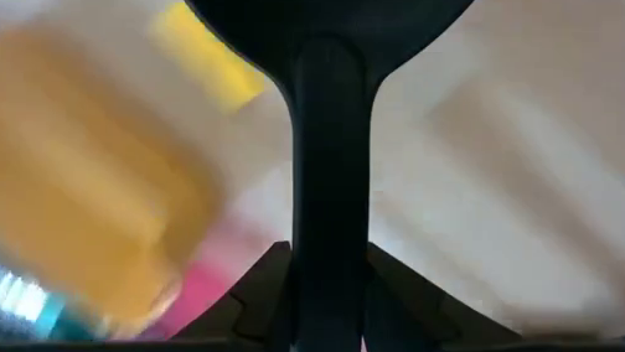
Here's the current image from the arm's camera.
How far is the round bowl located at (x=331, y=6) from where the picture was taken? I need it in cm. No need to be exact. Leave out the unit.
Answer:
9
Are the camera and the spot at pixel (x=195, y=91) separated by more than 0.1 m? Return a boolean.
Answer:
True
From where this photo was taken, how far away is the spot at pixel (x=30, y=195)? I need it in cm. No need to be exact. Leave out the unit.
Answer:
31
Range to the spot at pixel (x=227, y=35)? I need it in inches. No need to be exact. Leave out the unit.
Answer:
3
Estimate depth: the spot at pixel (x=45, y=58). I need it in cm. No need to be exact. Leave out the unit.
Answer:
24
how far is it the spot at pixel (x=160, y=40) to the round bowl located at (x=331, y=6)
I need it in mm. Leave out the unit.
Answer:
157
